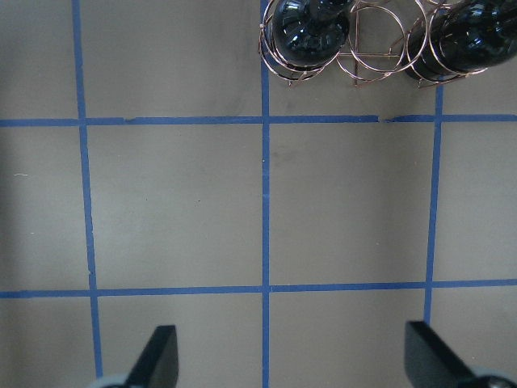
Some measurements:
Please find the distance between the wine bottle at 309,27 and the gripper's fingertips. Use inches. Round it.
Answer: 10 inches
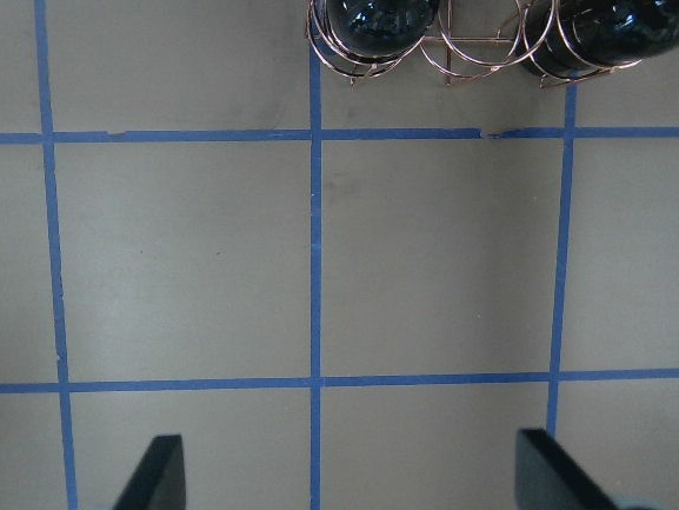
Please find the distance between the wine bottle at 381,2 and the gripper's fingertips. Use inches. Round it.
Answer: 10 inches
